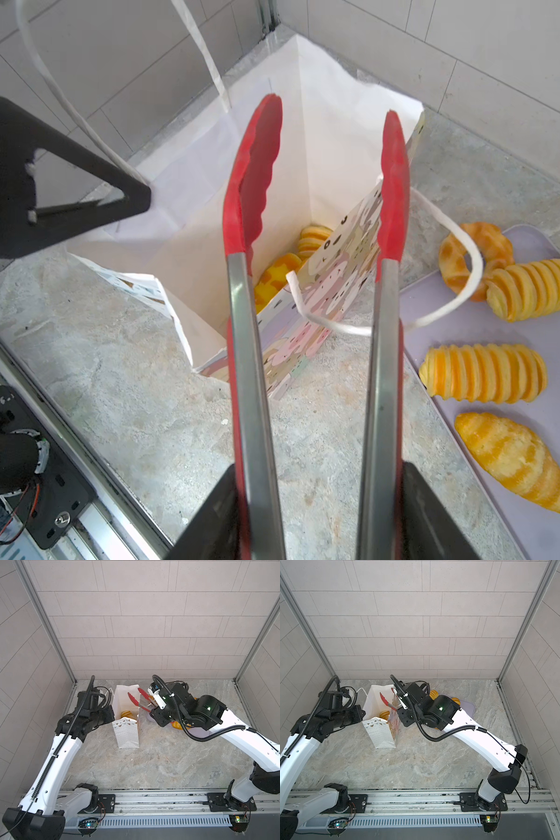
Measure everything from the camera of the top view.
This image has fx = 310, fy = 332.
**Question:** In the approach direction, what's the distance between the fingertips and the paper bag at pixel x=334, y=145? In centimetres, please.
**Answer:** 24.6 cm.

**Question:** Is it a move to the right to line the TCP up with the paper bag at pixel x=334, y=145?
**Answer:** Yep.

